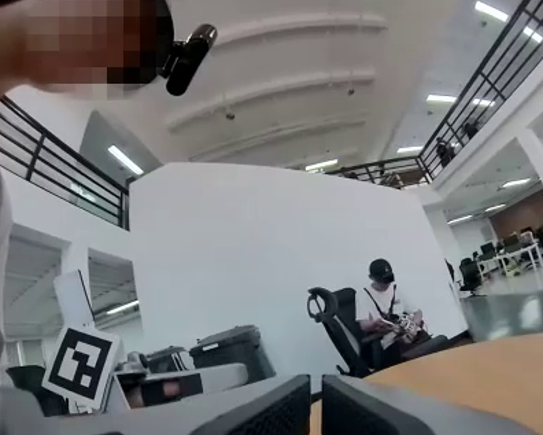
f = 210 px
Which one is more distant from the lens: the surface at (372, 161) or the surface at (140, 203)? -> The surface at (372, 161) is further.
What is the depth value of the surface at (204, 343)? -> Close to 4.7 feet.
Work out whether the surface at (152, 257) or the surface at (184, 310) is the more distant one. -> It's the surface at (152, 257).
I need to know which is nearer the camera, the surface at (147, 260) or the surface at (444, 196). -> The surface at (147, 260), I think.
What's the spatial distance between the surface at (444, 196) and the surface at (372, 161)? -> They're about 12.5 feet apart.
